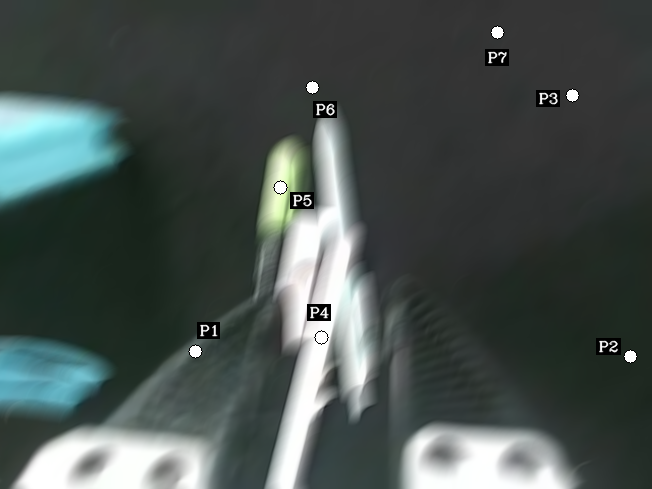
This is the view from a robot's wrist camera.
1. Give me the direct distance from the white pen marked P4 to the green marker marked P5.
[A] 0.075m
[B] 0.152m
[A] 0.075m
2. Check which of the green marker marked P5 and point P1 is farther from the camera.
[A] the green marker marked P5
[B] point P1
[A] the green marker marked P5
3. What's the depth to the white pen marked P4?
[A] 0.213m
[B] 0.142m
[A] 0.213m
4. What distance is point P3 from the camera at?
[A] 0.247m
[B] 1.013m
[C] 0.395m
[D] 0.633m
[A] 0.247m
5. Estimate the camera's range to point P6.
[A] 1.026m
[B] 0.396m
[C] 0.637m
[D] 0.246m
[D] 0.246m
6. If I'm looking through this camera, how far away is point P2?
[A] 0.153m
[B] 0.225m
[B] 0.225m
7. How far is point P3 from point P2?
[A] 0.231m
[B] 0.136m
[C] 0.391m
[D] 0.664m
[B] 0.136m
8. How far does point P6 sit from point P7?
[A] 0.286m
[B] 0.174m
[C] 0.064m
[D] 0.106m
[D] 0.106m
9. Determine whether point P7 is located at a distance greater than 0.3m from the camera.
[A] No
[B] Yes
[A] No
